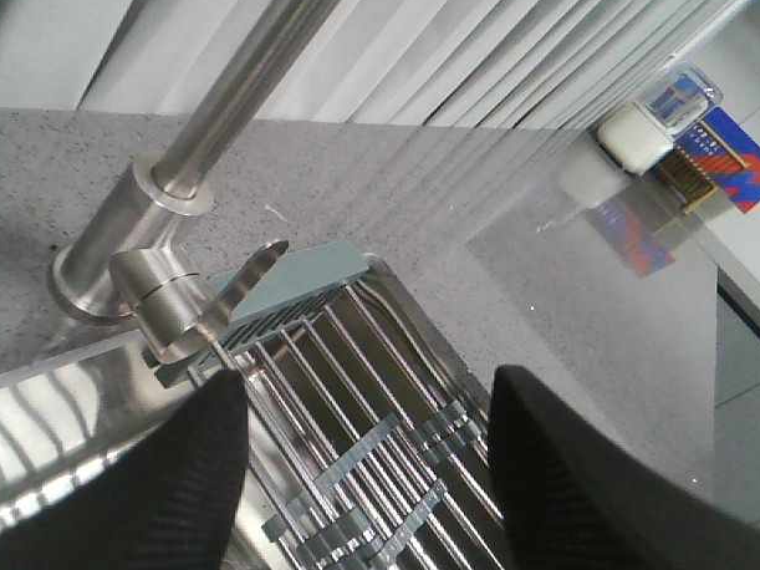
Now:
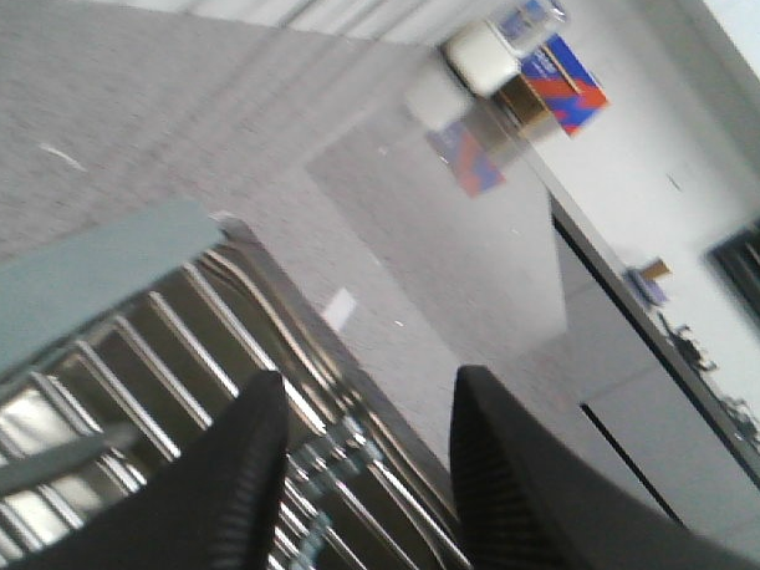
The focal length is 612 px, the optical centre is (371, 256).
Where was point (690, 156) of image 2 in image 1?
out of view
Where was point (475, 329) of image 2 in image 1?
[593, 369]
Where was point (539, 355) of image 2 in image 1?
[669, 405]
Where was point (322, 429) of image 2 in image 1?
[438, 411]
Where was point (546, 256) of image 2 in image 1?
[700, 325]
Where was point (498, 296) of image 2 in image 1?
[626, 349]
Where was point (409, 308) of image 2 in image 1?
[523, 340]
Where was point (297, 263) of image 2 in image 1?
[424, 293]
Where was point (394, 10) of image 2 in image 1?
[531, 104]
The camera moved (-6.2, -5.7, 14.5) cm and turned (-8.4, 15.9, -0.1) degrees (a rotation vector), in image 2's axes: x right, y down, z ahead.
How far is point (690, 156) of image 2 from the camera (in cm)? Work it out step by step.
Match in image 1: out of view, so can't triangulate
Depth ≈ 233.6 cm
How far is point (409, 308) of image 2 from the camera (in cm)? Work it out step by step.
Match in image 1: (523, 340)
Lens distortion: small
With the camera's turn undone = (523, 340) rotated by (8.4, -15.9, 0.1) degrees = (349, 248)
Parallax in x = 349 - 409 = -60 px
Pixels from centre = 349 - 371 = -22 px
Depth = (focal length * move right - pixels from centre * move ahead) / parallax = (612 * (-6.2) - (-22) * 14.5) / (-60) = (-3794.4 - (-319)) / (-60) = -3475.4 / (-60) = 57.9 cm
